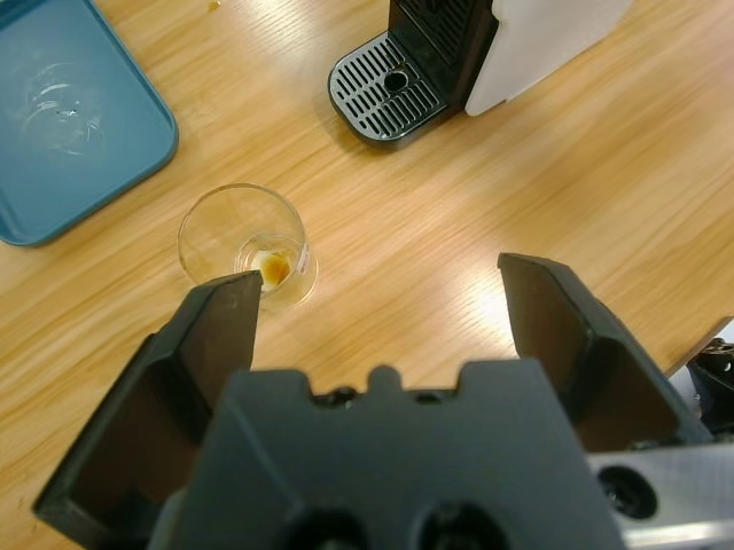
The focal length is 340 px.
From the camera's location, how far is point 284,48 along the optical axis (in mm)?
300

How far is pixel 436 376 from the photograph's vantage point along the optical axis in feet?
0.886

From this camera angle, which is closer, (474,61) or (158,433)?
(158,433)

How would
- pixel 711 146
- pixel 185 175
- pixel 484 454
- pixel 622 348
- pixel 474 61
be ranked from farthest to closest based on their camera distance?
pixel 711 146
pixel 185 175
pixel 474 61
pixel 622 348
pixel 484 454

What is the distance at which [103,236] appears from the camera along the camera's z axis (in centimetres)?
27.3

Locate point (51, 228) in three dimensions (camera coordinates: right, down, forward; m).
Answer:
(-0.254, -0.054, 0.262)

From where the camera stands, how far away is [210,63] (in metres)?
0.295

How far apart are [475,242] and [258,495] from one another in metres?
0.272

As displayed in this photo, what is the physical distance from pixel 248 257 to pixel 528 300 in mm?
228

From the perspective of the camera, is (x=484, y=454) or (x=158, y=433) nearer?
(x=484, y=454)

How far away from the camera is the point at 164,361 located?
73 millimetres

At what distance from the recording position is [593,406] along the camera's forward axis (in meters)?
0.081

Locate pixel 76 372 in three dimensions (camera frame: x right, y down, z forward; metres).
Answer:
(-0.230, 0.058, 0.259)

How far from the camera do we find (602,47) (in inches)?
12.36

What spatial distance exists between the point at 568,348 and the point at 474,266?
0.679 feet

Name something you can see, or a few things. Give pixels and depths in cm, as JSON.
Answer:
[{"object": "tumbler", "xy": [243, 244], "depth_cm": 27.5}]

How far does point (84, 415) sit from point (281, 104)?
29.4cm

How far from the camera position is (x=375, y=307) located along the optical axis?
0.275m
